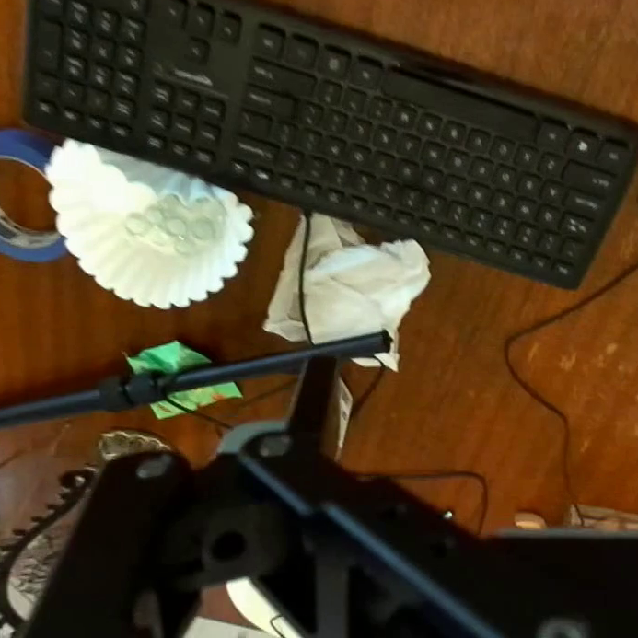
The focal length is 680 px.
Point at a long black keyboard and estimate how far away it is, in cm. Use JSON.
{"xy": [212, 84], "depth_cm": 48.7}
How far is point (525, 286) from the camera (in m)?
0.573
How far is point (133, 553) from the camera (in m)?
0.089
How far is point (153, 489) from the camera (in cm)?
10.1
